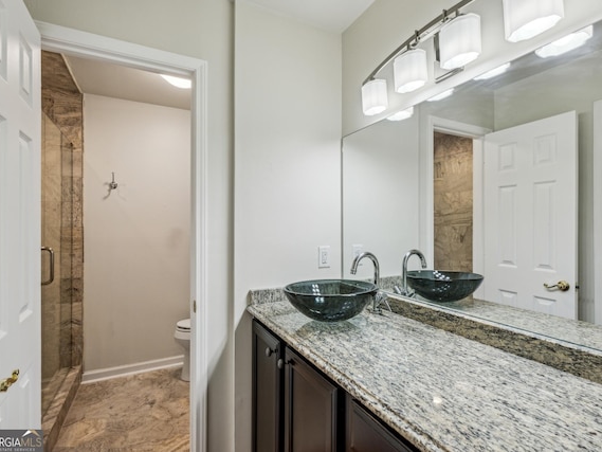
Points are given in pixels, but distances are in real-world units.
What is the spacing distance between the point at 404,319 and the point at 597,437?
0.86m

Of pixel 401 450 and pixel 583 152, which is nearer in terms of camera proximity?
pixel 401 450

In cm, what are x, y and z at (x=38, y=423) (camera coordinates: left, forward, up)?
(100, 129, -76)

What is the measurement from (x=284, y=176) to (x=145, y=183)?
1.84 m

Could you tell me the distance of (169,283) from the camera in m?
3.15

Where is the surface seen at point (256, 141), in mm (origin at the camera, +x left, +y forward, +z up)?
(231, 1721, 444)

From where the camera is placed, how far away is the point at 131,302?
3012 mm

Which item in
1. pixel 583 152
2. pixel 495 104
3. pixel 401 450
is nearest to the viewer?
pixel 401 450

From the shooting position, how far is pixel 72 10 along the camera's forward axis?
1407mm

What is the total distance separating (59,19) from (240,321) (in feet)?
5.04

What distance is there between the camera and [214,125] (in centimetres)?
166

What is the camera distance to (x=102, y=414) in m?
2.35

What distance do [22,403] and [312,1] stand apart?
2077mm

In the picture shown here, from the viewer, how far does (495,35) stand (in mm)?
1140

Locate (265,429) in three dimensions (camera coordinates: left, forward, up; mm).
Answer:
(163, 1500, -931)

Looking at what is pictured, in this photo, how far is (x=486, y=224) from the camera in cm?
121

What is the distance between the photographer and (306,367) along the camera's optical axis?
1133 millimetres

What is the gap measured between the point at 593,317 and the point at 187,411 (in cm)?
245

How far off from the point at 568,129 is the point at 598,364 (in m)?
0.67

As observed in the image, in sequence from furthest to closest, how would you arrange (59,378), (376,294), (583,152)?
(59,378)
(376,294)
(583,152)

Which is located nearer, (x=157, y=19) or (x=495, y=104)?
(x=495, y=104)

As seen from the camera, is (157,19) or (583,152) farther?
(157,19)

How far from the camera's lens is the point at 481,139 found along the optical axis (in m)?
1.23
